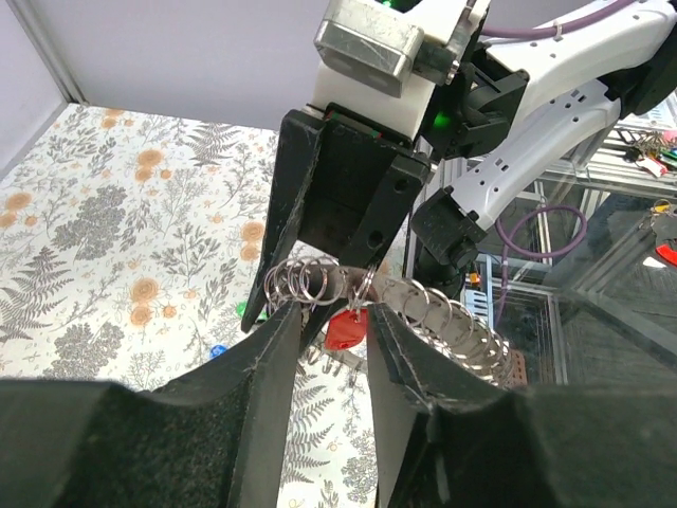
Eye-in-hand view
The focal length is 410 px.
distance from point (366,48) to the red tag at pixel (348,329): 130 mm.
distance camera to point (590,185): 764 mm.
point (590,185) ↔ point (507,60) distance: 557 mm.
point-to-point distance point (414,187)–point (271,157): 590 mm.
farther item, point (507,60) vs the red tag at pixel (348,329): Point (507,60).
